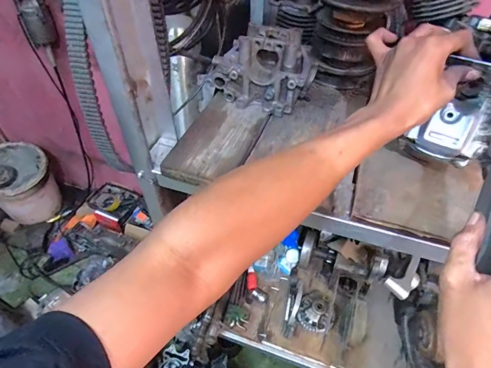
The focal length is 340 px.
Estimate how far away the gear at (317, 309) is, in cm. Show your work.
Endpoints: (315, 290), (315, 332)
Physical size ≈ 11.2 cm
Apparent size = 332 - 290 = 42 px
Distance from the camera = focal length · physical size / apparent size = 340 · 11.2 / 42 = 90.7 cm
